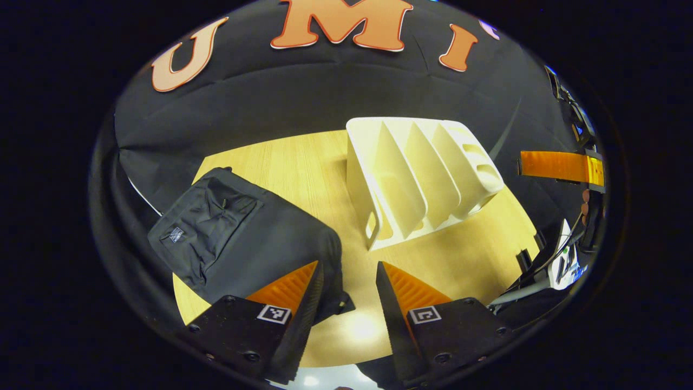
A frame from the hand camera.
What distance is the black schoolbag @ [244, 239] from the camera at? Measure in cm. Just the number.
29.1
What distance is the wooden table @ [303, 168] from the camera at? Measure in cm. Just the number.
48.7
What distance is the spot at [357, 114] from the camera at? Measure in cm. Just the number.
54.6
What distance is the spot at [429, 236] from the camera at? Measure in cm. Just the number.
35.8
